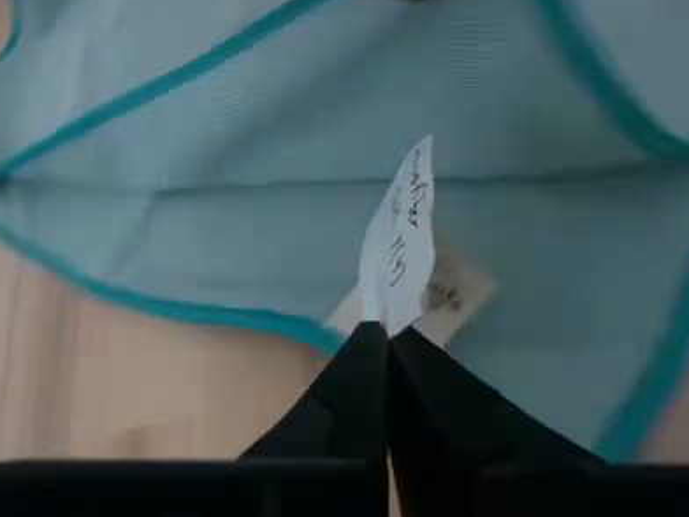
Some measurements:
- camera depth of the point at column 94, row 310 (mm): 243
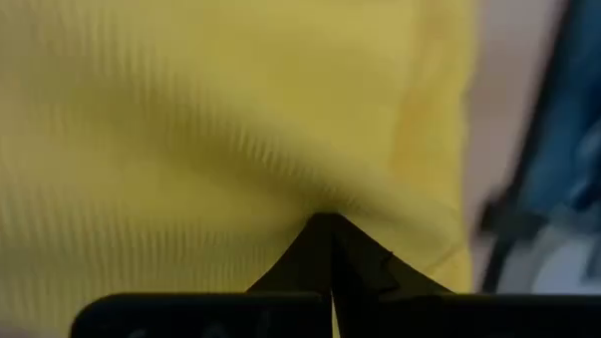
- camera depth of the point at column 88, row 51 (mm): 73
